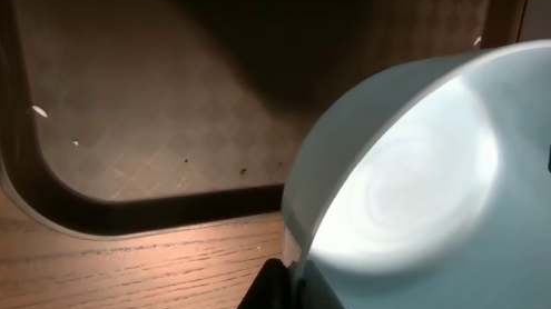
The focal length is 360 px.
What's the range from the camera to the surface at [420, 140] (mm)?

about 126 millimeters

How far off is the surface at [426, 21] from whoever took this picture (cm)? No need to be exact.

about 23 centimeters

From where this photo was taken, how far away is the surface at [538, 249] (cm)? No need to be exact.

about 14 centimeters

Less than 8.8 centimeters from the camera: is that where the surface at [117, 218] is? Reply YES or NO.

NO

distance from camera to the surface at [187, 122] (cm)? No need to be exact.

about 19 centimeters

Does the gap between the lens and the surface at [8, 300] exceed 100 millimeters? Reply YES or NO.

YES

